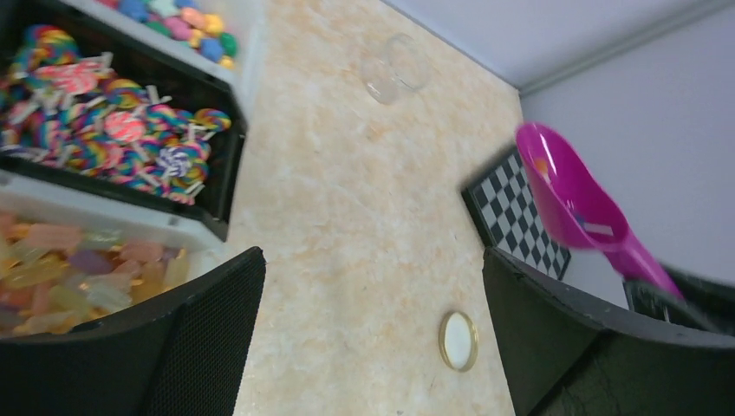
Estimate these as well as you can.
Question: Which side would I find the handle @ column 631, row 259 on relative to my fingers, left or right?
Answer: right

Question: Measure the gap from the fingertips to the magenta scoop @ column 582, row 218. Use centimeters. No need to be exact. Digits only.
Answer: 22

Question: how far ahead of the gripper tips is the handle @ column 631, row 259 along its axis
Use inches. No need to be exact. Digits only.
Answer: 3

